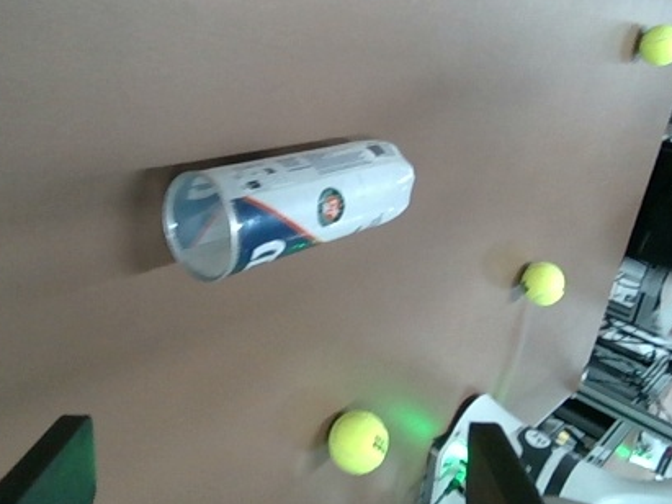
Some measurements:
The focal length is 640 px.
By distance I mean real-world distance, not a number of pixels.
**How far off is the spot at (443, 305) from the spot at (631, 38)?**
59.1 centimetres

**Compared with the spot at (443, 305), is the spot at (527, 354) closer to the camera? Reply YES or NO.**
NO

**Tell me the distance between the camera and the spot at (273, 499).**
69.2 centimetres

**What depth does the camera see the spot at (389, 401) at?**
82.6 centimetres

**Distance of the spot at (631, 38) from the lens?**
105.0 centimetres

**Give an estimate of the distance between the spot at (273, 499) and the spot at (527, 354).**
67.2 centimetres

